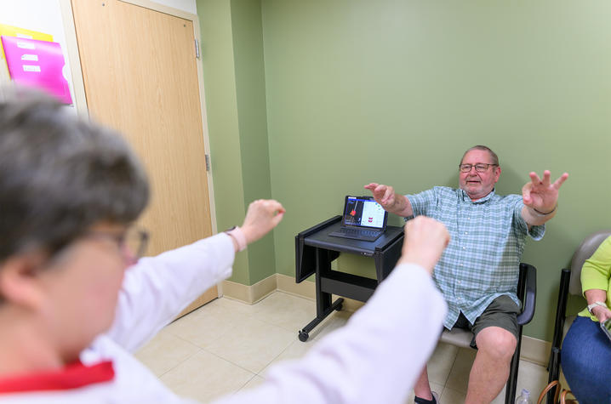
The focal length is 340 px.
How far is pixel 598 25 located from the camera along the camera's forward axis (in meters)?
1.64

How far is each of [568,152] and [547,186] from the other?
62cm

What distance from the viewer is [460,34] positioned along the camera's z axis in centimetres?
197

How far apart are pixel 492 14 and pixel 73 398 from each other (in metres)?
2.35

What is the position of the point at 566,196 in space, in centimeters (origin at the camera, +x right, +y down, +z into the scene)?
(141, -3, 182)

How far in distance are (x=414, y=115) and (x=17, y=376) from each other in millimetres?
2212

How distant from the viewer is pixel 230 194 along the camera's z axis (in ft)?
9.10

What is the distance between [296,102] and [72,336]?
240 cm

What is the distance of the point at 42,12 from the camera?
1836mm

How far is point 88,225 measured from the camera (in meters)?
0.44

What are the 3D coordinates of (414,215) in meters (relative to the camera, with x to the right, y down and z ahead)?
(0.66, 0.08, 2.04)

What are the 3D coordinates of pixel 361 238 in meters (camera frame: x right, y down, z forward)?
(0.35, 0.23, 2.12)

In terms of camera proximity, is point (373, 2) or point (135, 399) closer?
point (135, 399)

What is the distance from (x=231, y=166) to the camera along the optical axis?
271 cm

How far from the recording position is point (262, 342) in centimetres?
234

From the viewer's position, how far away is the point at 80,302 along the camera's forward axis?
0.45m

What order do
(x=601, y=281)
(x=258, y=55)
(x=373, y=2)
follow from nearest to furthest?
(x=601, y=281)
(x=373, y=2)
(x=258, y=55)

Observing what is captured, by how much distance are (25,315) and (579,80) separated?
2.30 metres

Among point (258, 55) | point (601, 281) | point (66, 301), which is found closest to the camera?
point (66, 301)

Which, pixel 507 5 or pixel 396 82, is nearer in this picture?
pixel 507 5

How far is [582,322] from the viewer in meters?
1.54

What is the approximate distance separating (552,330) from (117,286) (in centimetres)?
238

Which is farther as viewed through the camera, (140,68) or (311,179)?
(311,179)
